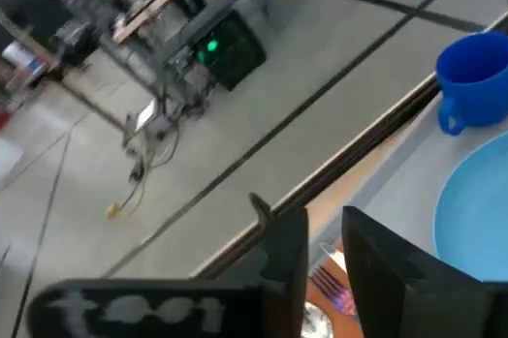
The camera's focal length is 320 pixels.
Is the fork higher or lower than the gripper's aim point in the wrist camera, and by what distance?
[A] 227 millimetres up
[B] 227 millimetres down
B
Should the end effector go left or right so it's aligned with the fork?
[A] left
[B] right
B
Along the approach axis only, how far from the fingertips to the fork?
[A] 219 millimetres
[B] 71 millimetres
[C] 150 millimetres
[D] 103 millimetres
A
